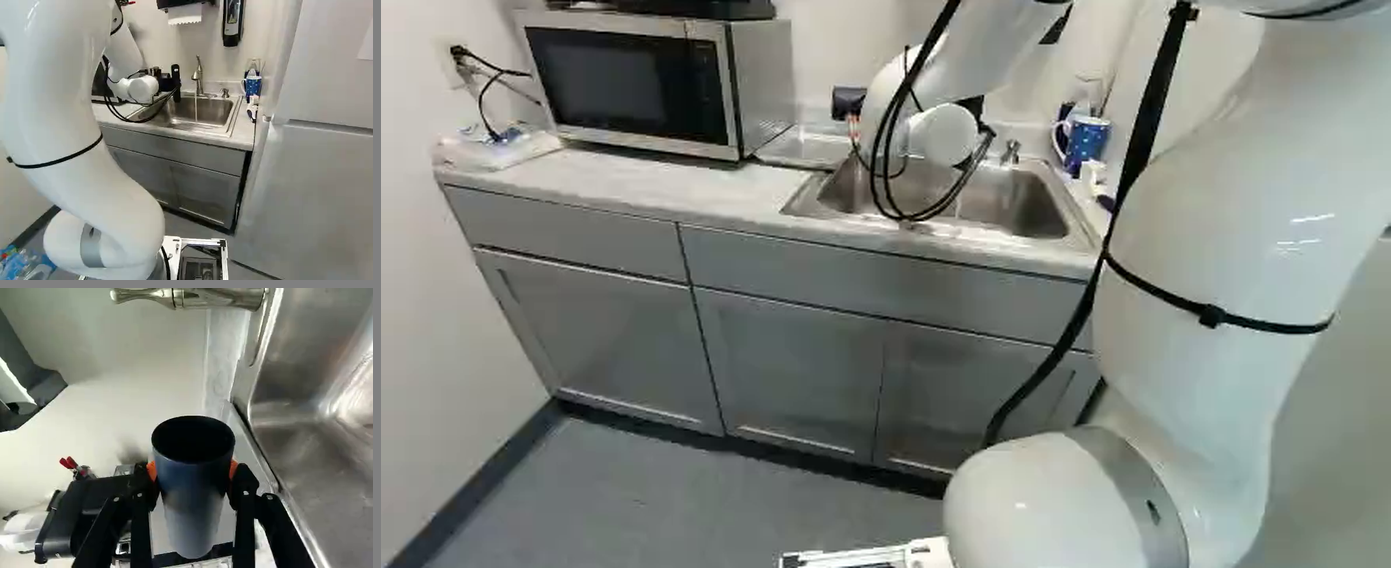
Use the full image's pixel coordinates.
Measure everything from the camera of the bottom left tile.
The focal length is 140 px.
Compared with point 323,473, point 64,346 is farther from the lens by 96 mm.
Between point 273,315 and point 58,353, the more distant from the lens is point 58,353.
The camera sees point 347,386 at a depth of 297 mm.
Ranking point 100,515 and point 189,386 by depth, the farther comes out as point 189,386.
